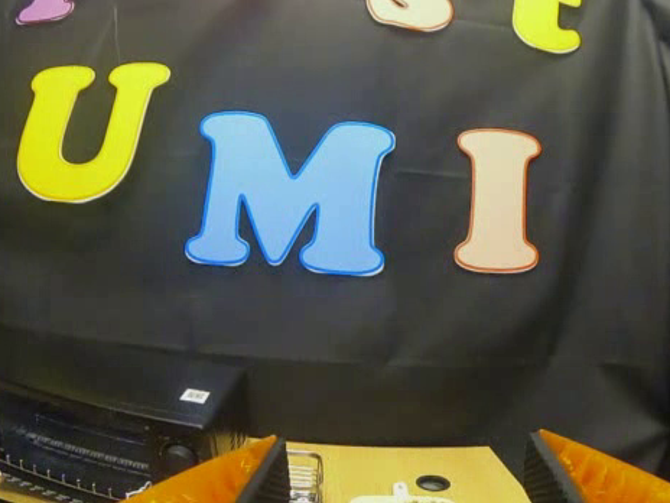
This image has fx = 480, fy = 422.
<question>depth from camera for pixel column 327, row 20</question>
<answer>0.826 metres</answer>
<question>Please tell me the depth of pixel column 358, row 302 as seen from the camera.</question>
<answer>0.790 metres</answer>
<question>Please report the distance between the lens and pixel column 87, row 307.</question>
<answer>0.782 metres</answer>
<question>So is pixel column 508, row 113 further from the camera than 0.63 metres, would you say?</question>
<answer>yes</answer>
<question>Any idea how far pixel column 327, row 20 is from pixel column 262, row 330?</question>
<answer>0.681 metres</answer>
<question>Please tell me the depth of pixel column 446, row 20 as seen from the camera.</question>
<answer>0.836 metres</answer>
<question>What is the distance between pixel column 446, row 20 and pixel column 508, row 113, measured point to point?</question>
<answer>0.265 metres</answer>
